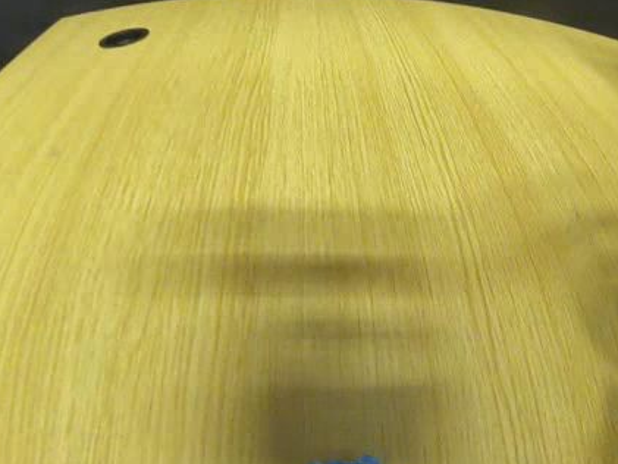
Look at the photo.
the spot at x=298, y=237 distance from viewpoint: 23 centimeters
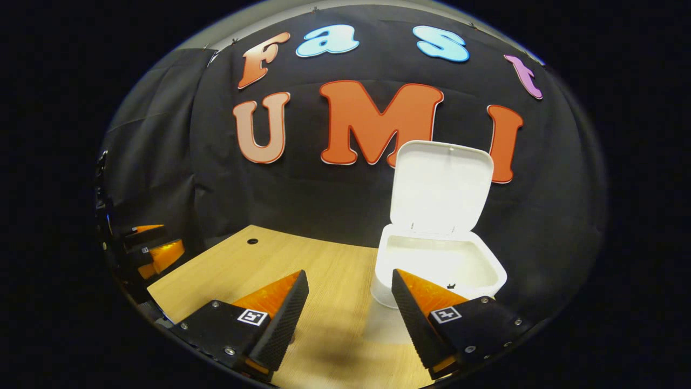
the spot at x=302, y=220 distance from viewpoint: 68 centimeters
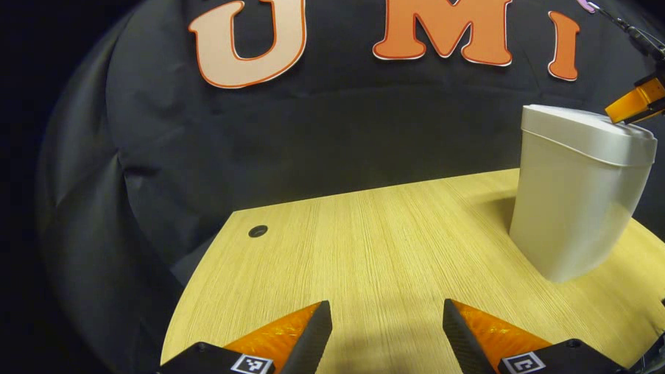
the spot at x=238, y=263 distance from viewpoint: 49 centimeters
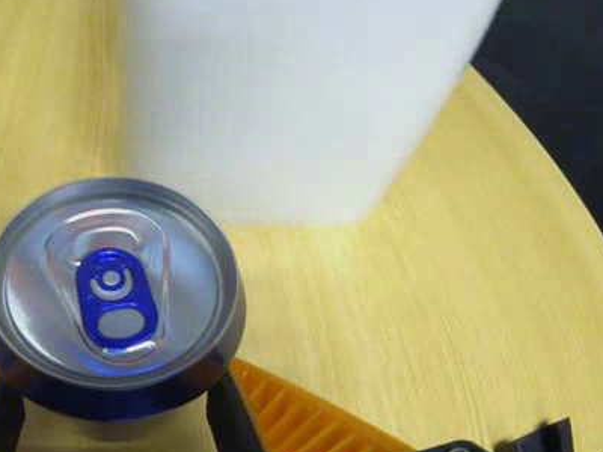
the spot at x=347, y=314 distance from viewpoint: 24 centimeters
